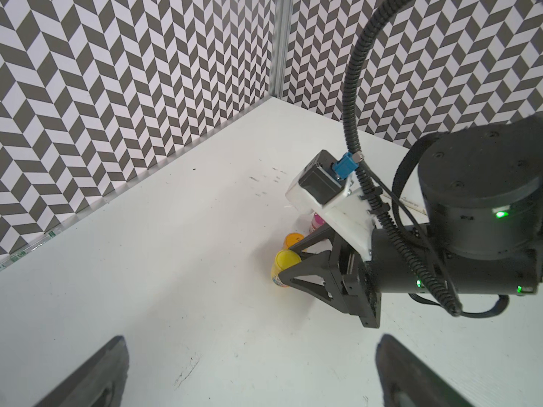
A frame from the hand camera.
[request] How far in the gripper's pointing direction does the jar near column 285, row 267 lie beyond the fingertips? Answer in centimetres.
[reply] 18.1 centimetres.
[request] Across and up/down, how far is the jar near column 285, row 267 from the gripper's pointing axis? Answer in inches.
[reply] Right by 2.2 inches, down by 4.8 inches.
